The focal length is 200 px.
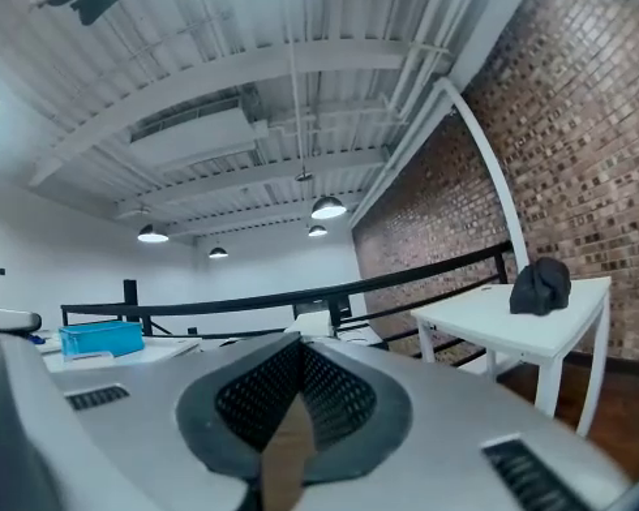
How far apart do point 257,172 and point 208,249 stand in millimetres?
3286

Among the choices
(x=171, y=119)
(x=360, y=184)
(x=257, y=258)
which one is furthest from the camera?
(x=257, y=258)

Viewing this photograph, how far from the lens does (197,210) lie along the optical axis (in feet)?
13.344

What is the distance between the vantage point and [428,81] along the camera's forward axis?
145.0 cm

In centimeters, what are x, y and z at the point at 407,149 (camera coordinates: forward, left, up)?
(248.0, -129.6, 148.9)

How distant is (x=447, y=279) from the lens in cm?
238.7

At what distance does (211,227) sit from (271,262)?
184.3cm

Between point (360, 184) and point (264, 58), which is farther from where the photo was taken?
point (360, 184)

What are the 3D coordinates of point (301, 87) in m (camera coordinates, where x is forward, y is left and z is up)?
(1.687, 0.157, 1.812)

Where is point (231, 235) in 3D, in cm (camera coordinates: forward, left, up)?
(522.6, 249.7, 54.5)

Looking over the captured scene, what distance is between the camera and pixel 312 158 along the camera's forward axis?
307.0 centimetres

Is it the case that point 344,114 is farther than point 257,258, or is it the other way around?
point 257,258

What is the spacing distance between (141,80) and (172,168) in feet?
4.076

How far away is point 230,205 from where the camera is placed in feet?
13.939

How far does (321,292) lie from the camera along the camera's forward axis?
49.82 inches

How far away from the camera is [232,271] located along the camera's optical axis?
16.789 feet

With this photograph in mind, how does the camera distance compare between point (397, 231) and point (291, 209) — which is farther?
point (291, 209)

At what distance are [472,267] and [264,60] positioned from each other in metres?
2.837

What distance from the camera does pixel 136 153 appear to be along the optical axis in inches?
61.11

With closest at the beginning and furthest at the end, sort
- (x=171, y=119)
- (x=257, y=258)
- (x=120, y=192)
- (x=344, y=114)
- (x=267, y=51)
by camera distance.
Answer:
(x=267, y=51)
(x=171, y=119)
(x=344, y=114)
(x=120, y=192)
(x=257, y=258)

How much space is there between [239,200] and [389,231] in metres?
3.318

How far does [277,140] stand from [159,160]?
1638 millimetres

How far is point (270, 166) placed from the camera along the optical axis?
3065 mm
